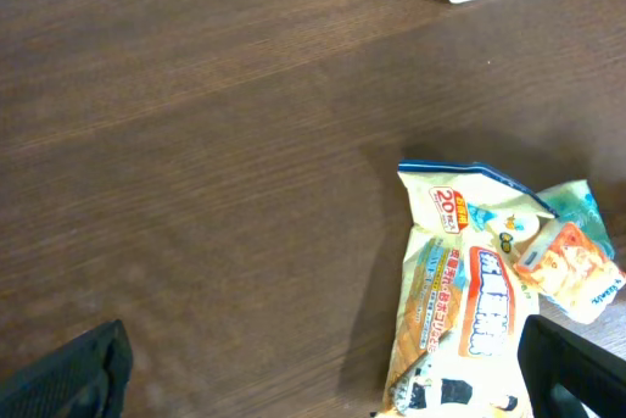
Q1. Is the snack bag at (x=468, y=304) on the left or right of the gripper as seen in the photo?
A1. Easy: right.

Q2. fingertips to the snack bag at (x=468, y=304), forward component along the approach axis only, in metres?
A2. Something like 0.159 m.

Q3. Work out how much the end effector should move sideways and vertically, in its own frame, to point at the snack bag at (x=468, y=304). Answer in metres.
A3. You'd move 0.104 m to the right and 0.126 m down.

